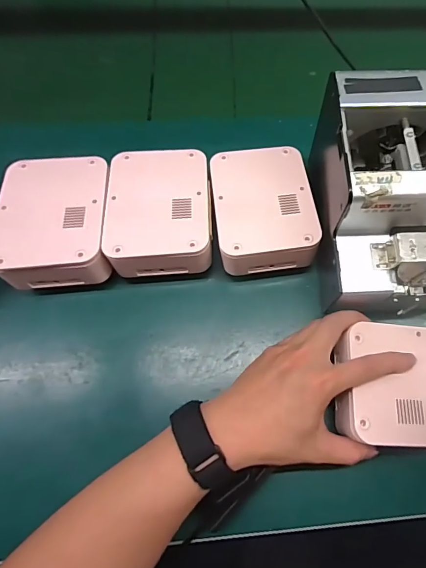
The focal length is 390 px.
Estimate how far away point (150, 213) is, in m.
0.377
